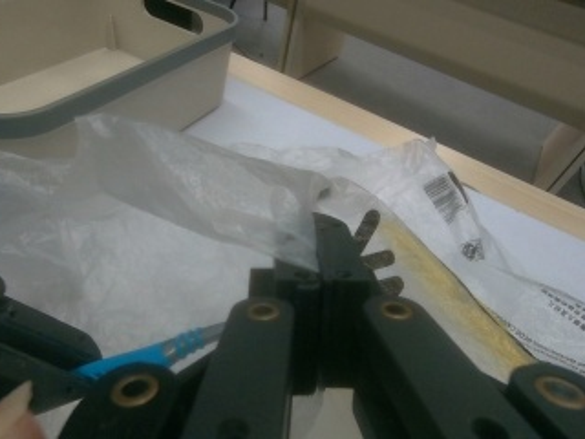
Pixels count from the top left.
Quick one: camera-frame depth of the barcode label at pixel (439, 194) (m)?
I'd estimate 0.318 m.

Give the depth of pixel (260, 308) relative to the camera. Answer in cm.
The depth is 7.3 cm.

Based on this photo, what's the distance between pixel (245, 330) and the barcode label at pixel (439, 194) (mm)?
That's roughly 284 mm.

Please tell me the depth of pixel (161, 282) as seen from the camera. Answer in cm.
Depth: 26.1 cm.

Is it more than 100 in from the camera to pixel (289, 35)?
Nope.

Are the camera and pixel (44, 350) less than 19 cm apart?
Yep.

